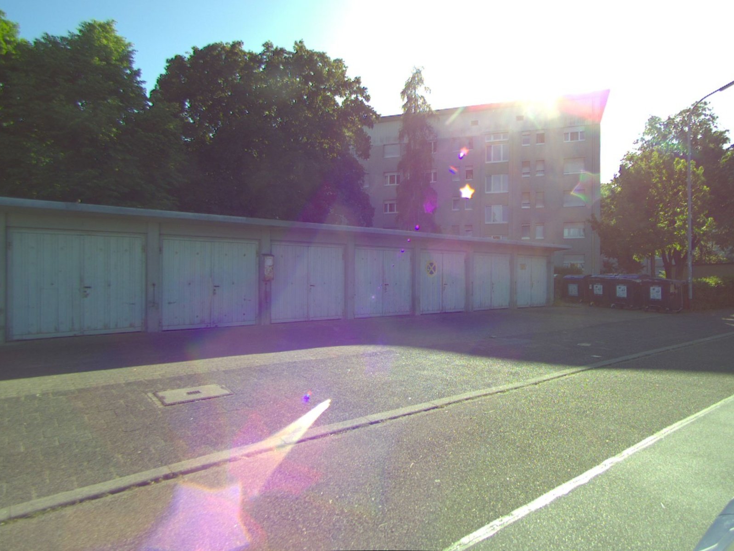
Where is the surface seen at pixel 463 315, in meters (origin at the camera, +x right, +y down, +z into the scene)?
(3.35, 1.33, 15.69)

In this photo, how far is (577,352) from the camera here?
8.87 m

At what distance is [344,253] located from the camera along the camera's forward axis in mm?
14391

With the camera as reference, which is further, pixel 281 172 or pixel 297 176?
pixel 297 176

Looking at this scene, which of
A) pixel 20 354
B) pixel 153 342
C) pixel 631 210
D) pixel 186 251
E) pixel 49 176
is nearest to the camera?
pixel 20 354

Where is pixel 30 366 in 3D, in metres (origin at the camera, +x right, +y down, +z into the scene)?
(-5.33, 1.39, 7.46)

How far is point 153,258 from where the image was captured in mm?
11070

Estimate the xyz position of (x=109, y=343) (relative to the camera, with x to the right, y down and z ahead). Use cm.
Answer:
(-520, 133, 944)

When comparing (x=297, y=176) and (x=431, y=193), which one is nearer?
(x=297, y=176)

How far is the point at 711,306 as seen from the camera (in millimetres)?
19134

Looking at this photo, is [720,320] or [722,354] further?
[720,320]

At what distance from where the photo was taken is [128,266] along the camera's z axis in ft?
35.8

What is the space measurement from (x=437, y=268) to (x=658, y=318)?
24.8 ft

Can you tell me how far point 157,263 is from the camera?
11116 mm

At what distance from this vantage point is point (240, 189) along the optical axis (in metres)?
29.1

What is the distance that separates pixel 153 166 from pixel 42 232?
533 inches

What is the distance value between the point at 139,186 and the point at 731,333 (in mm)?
21336

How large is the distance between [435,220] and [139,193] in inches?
1071

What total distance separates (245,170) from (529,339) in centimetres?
1949

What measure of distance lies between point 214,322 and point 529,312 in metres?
11.1

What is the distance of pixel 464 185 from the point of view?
137 feet

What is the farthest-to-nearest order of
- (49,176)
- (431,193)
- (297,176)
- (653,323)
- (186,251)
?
(431,193)
(297,176)
(49,176)
(653,323)
(186,251)

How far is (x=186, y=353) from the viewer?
8.60m
